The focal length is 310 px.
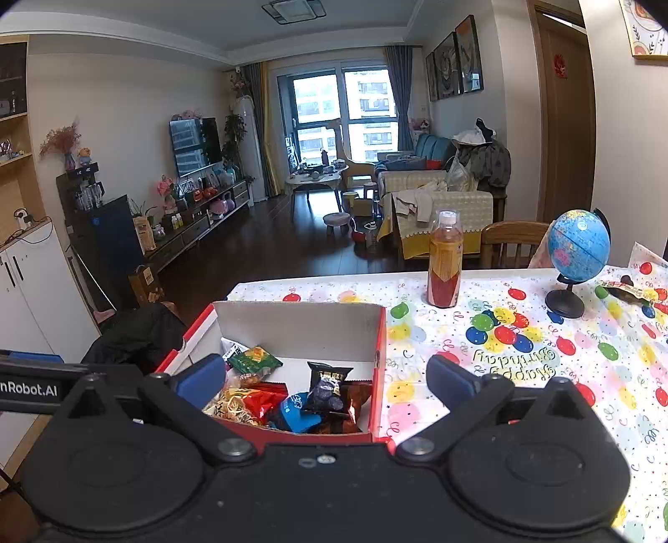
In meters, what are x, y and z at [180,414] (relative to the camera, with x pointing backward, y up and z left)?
(-0.065, -0.032, 0.036)

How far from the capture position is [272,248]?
9.847 feet

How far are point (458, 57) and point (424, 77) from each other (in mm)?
1880

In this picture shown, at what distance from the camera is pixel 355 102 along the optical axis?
4.422 m

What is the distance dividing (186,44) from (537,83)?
11.793ft

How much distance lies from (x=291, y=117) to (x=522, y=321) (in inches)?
203.49

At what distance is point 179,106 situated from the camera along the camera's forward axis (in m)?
3.021

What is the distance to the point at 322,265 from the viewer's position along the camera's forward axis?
2.566 m

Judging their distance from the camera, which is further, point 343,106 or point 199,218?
point 343,106

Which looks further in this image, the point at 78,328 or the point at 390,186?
the point at 390,186

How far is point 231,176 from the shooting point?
13.285 feet

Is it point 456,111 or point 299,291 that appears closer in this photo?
point 299,291

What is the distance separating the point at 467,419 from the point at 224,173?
14.772ft

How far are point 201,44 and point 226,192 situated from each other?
2109mm

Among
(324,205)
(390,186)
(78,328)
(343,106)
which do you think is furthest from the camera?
(343,106)

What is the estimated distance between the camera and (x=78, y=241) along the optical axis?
5.796 ft

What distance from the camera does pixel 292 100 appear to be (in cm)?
456.6

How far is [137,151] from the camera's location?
244.4 cm

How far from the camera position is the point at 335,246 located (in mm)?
2868

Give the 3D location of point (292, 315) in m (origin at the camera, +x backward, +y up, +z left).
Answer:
(-0.477, -0.048, 0.055)

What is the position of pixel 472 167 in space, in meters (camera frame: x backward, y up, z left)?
(-1.941, 0.837, -1.033)

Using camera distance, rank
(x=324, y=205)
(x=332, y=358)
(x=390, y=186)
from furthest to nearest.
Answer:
(x=324, y=205) → (x=390, y=186) → (x=332, y=358)

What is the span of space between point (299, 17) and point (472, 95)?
7.539ft
